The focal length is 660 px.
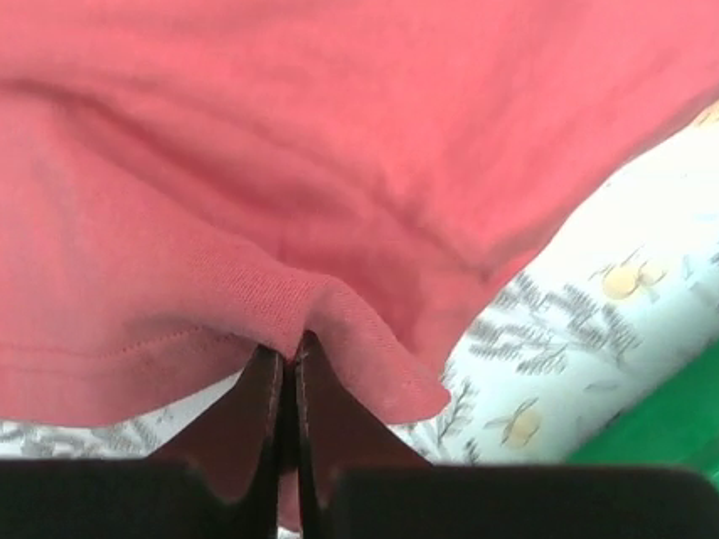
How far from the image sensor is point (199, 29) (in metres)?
0.198

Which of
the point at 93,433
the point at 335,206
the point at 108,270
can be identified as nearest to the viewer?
the point at 108,270

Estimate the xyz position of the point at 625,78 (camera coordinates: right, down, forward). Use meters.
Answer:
(0.081, -0.059, 0.209)

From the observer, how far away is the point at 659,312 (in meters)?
0.234

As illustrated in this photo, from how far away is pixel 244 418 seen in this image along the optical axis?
0.305 ft

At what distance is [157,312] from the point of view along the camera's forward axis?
0.184 metres

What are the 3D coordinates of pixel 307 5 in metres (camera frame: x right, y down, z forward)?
(-0.016, -0.081, 0.201)

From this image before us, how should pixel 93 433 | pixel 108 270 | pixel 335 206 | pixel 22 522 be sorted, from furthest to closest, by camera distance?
1. pixel 93 433
2. pixel 335 206
3. pixel 108 270
4. pixel 22 522

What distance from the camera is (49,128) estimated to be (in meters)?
0.187

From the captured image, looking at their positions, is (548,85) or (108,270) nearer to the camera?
(108,270)

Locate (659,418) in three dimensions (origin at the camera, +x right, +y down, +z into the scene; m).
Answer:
(0.096, 0.048, 0.222)

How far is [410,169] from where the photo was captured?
0.208 m

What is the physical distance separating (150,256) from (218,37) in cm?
7.3

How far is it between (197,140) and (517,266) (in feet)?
0.355

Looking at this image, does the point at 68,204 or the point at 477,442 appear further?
the point at 477,442

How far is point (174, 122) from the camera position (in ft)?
0.656

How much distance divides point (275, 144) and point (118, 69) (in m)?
0.053

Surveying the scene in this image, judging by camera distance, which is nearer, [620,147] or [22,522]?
[22,522]

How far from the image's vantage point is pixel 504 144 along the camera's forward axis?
0.689 feet

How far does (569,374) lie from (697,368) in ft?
0.130

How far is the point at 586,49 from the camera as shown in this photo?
209 millimetres

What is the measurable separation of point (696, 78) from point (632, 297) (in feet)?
0.236

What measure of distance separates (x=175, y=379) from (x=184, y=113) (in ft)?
0.274
